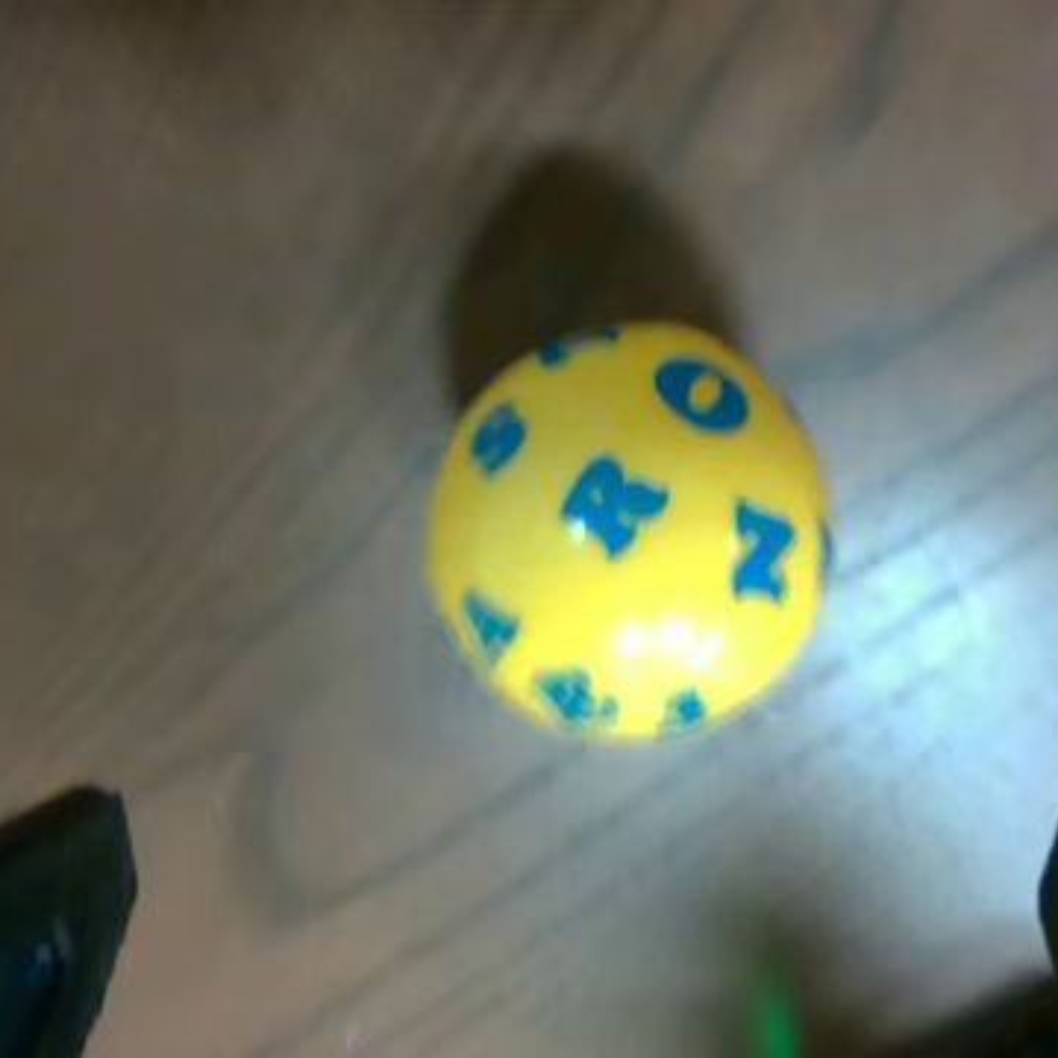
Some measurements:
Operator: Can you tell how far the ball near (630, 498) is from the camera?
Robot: 12.7 centimetres
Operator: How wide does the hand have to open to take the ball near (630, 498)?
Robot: 5.9 centimetres
